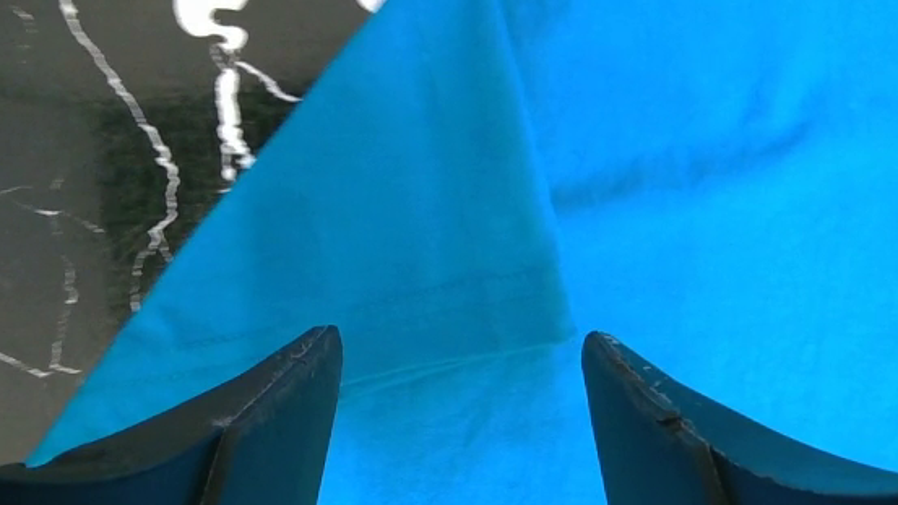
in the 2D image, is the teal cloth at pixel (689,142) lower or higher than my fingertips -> In the 2D image, the teal cloth at pixel (689,142) appears higher than the fingertips.
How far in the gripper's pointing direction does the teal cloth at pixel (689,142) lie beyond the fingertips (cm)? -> Looking down the gripper's axis, the fingertips are behind the teal cloth at pixel (689,142) by 5 cm.
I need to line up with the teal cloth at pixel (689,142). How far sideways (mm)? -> For the fingers to line up with the teal cloth at pixel (689,142), the hand should shift 61 mm to the right.
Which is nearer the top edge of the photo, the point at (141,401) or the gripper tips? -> The gripper tips are closer to the top edge than the point at (141,401).
